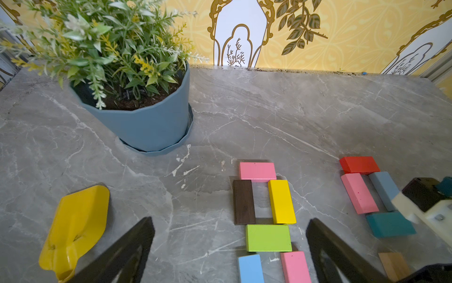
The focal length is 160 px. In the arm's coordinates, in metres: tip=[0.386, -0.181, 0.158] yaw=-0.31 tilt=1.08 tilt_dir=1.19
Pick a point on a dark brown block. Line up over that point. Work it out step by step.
Dark brown block: at (242, 189)
Where the gripper would land: (214, 241)
Offset right in the picture ≈ 0.040 m
Offset up in the picture ≈ 0.064 m
Picture right, in the arm's axes = (cos(yaw), sin(yaw)) = (cos(-0.31), sin(-0.31)) = (0.952, -0.305)
Picture up, in the arm's axes = (-sin(yaw), cos(yaw)) = (0.305, 0.952)
Move = offset right * picture right + offset up * picture up = 0.040 * (0.952, -0.305) + 0.064 * (0.305, 0.952) = (0.058, 0.049) m
Goal = tip + move = (0.386, -0.181) + (0.058, 0.049) = (0.444, -0.132) m
Length of the move = sqrt(0.058^2 + 0.049^2) = 0.076 m
Already lined up (within 0.02 m)? 0.076 >= 0.02, so no
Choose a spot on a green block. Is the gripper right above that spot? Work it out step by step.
Green block: at (267, 238)
Where the gripper would land: (214, 241)
Offset right in the picture ≈ 0.071 m
Offset up in the picture ≈ 0.003 m
Picture right, in the arm's axes = (cos(yaw), sin(yaw)) = (cos(-0.31), sin(-0.31)) = (0.952, -0.305)
Picture up, in the arm's axes = (-sin(yaw), cos(yaw)) = (0.305, 0.952)
Move = offset right * picture right + offset up * picture up = 0.071 * (0.952, -0.305) + 0.003 * (0.305, 0.952) = (0.069, -0.019) m
Goal = tip + move = (0.386, -0.181) + (0.069, -0.019) = (0.455, -0.200) m
Length of the move = sqrt(0.069^2 + (-0.019)^2) = 0.072 m
Lined up (within 0.02 m)? 0.072 >= 0.02, so no
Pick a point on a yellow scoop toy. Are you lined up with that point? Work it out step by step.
Yellow scoop toy: at (79, 223)
Where the gripper would land: (214, 241)
Offset right in the picture ≈ -0.168 m
Offset up in the picture ≈ 0.017 m
Picture right, in the arm's axes = (cos(yaw), sin(yaw)) = (cos(-0.31), sin(-0.31)) = (0.952, -0.305)
Picture up, in the arm's axes = (-sin(yaw), cos(yaw)) = (0.305, 0.952)
Move = offset right * picture right + offset up * picture up = -0.168 * (0.952, -0.305) + 0.017 * (0.305, 0.952) = (-0.155, 0.067) m
Goal = tip + move = (0.386, -0.181) + (-0.155, 0.067) = (0.231, -0.114) m
Length of the move = sqrt((-0.155)^2 + 0.067^2) = 0.169 m
Lined up (within 0.02 m)? 0.169 >= 0.02, so no
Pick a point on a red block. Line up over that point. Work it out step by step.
Red block: at (363, 165)
Where the gripper would land: (214, 241)
Offset right in the picture ≈ 0.269 m
Offset up in the picture ≈ 0.110 m
Picture right, in the arm's axes = (cos(yaw), sin(yaw)) = (cos(-0.31), sin(-0.31)) = (0.952, -0.305)
Picture up, in the arm's axes = (-sin(yaw), cos(yaw)) = (0.305, 0.952)
Move = offset right * picture right + offset up * picture up = 0.269 * (0.952, -0.305) + 0.110 * (0.305, 0.952) = (0.290, 0.023) m
Goal = tip + move = (0.386, -0.181) + (0.290, 0.023) = (0.676, -0.158) m
Length of the move = sqrt(0.290^2 + 0.023^2) = 0.291 m
Already lined up (within 0.02 m)? 0.291 >= 0.02, so no
